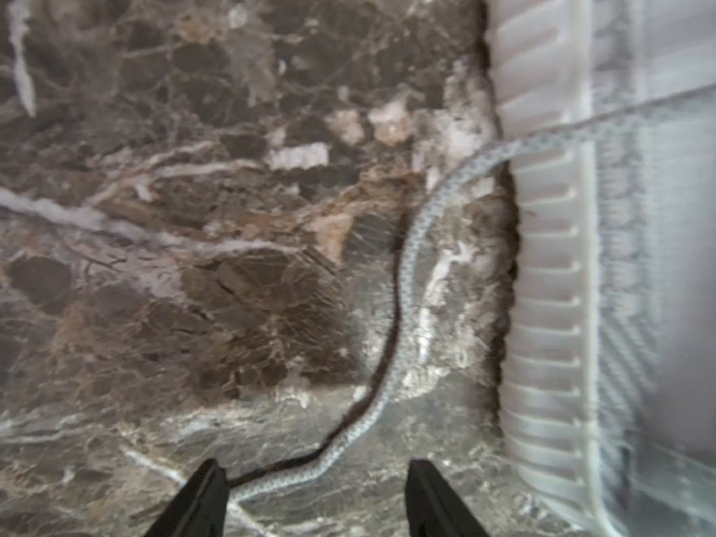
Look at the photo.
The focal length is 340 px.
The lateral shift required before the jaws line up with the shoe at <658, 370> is 8.5 cm to the right.
